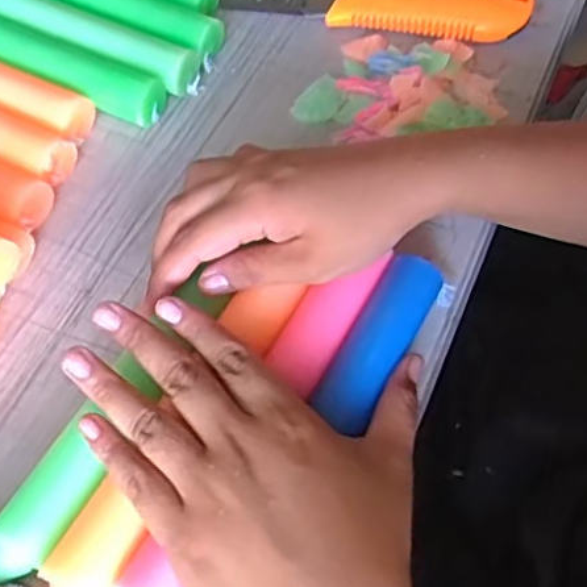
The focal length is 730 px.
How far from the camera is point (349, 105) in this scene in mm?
429

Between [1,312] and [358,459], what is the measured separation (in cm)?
20.5

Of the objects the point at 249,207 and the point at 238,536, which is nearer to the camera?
the point at 238,536

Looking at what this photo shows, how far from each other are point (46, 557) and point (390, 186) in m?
0.210

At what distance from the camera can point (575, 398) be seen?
1.716 feet

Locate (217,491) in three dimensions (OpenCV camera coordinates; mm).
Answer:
(-28, 74, 295)

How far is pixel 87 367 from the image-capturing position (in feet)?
1.056

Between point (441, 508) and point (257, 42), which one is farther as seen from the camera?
point (441, 508)

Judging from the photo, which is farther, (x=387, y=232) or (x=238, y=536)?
(x=387, y=232)

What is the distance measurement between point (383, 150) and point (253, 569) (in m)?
0.185

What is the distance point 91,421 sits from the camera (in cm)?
32.3

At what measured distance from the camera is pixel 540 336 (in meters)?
0.539

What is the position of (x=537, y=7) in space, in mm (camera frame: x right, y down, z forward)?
(164, -191, 464)

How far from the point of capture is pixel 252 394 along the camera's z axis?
319 millimetres

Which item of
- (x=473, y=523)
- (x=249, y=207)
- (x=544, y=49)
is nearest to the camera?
(x=249, y=207)

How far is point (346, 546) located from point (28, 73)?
32.9 cm

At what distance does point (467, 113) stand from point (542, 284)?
0.576 feet

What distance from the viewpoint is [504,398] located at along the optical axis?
538mm

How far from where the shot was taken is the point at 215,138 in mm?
434

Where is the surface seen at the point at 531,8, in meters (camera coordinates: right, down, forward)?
(0.155, -0.185, 0.451)

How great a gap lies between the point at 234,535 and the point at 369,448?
2.57 inches

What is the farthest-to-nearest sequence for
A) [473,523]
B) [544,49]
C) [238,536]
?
1. [473,523]
2. [544,49]
3. [238,536]

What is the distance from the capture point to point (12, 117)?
423mm
